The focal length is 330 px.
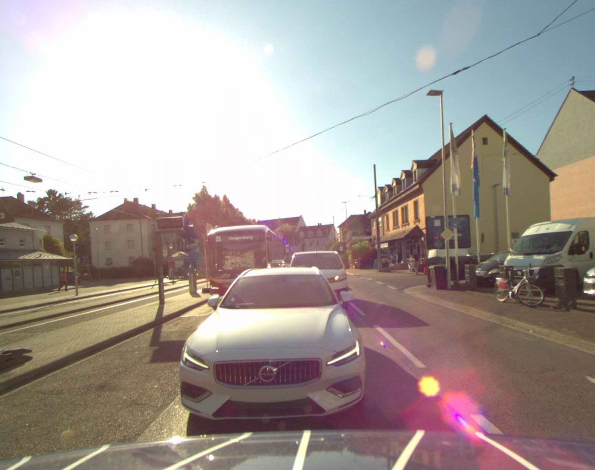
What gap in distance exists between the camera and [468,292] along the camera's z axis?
12.6 metres

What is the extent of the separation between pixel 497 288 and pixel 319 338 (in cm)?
870

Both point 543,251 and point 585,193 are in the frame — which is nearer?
point 543,251

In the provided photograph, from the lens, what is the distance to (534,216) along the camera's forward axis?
28.7m

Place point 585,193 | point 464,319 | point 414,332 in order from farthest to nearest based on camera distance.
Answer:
1. point 585,193
2. point 464,319
3. point 414,332

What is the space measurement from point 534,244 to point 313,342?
1256 centimetres

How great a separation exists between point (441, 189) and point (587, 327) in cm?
2388

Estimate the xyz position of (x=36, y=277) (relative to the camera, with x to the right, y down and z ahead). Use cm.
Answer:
(-2231, 376, 2920)

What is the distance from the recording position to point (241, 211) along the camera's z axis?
79.6 meters

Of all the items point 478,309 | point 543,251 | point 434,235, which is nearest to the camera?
point 478,309

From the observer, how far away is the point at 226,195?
69627 millimetres

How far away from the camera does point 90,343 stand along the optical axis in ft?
23.3

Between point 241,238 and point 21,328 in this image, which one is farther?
point 241,238

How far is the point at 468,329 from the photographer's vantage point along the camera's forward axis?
7.40 m

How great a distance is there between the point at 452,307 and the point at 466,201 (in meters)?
21.7

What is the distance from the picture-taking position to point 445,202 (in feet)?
94.3

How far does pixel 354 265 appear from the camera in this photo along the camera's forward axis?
42029mm

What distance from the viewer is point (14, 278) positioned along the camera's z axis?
2704 centimetres

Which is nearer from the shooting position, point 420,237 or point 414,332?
point 414,332

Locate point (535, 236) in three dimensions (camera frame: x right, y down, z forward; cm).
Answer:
(842, 7, 1159)

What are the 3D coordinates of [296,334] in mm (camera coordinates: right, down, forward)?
(-5, 1039, 3405)

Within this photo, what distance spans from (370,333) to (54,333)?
8626 millimetres

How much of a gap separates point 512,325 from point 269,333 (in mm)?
6430
